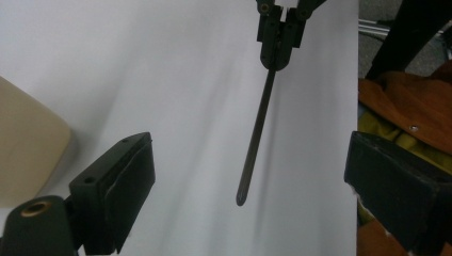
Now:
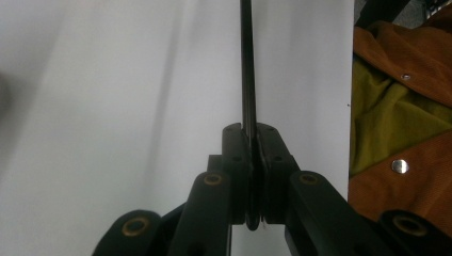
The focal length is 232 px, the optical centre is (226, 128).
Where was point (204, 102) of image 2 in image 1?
[227, 155]
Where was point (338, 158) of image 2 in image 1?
[346, 207]
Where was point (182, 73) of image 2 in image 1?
[210, 129]
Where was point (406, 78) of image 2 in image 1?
[414, 129]
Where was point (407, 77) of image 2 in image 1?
[415, 128]
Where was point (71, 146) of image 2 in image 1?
hidden
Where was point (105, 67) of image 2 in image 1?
[148, 125]
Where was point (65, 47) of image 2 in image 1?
[120, 109]
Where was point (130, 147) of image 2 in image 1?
[166, 192]
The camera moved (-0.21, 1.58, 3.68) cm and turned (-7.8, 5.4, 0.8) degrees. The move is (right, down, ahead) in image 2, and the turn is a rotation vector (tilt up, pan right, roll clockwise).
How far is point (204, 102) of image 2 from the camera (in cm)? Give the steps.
Match in image 1: (227, 155)
Lens distortion: small
Corrected for the turn = (227, 155) rotated by (7.8, -5.4, -0.8) degrees = (205, 123)
Shift in y = 123 - 102 = 21 px
Pixels from centre = 123 - 128 = -5 px
Depth = (focal length × move down - pixels from centre × move ahead) / shift = (232 × 1.58 - (-5) × 3.68) / 21 = (366.56 - (-18.4)) / 21 = 384.96 / 21 = 18.3 cm
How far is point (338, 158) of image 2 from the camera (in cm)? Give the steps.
Match in image 1: (346, 207)
Lens distortion: small
Corrected for the turn = (346, 207) rotated by (7.8, -5.4, -0.8) degrees = (317, 169)
Shift in x = 317 - 338 = -21 px
Pixels from centre = 317 - 226 = 91 px
Depth = (focal length × move right - pixels from centre × move ahead) / shift = (232 × (-0.21) - 91 × 3.68) / (-21) = (-48.72 - 334.88) / (-21) = -383.6 / (-21) = 18.3 cm
